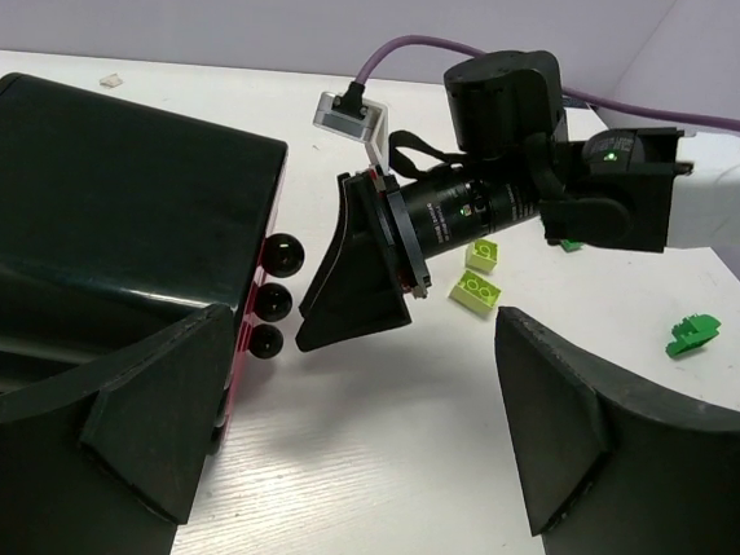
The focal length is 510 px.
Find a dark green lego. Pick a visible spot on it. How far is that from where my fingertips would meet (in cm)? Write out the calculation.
Where the fingertips would meet: at (361, 317), depth ≈ 14.9 cm
Dark green lego: at (695, 331), depth ≈ 60.5 cm
Forward = object depth - fingertip depth = 60.5 - 14.9 = 45.6 cm
Right of the fingertips ≈ 38.5 cm
Down from the fingertips ≈ 7.0 cm
Straight-line distance = √(forward² + right² + down²) = √(45.6² + 38.5² + 7.0²) = 60.1 cm
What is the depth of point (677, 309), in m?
0.667
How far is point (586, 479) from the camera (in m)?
0.082
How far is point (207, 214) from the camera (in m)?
0.307
